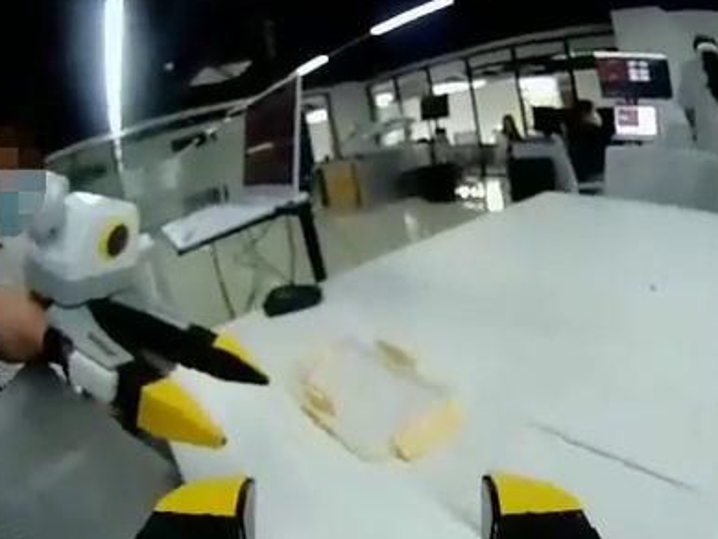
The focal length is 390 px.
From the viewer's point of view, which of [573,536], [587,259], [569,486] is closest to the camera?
[573,536]

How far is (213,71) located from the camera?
180.79 inches

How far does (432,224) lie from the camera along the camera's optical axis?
4017 millimetres

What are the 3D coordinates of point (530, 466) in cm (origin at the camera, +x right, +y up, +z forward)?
(12.9, -14.6, 24.7)

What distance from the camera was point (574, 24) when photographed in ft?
13.300

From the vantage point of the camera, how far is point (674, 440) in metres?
0.215

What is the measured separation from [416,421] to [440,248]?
504 mm

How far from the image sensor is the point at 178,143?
5114 millimetres

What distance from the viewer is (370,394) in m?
0.375

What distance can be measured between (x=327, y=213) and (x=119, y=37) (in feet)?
11.710

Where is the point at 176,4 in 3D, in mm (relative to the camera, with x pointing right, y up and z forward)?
(-1767, 2610, 2866)

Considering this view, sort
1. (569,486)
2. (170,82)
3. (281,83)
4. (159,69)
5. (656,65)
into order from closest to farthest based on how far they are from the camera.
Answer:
(569,486) < (281,83) < (656,65) < (159,69) < (170,82)

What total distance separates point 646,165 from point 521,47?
5.110 meters

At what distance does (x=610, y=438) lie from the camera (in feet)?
0.805

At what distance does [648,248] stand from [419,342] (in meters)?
0.504

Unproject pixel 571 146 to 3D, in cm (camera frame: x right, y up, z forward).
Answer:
(142.2, 85.0, 228.0)

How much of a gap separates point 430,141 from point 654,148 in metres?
4.645

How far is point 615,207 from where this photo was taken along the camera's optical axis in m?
0.880

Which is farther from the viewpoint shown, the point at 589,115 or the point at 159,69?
the point at 159,69

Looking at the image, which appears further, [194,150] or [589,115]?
[194,150]

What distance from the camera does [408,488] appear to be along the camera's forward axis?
255mm

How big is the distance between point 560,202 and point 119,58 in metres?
4.046

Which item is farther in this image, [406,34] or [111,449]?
[406,34]
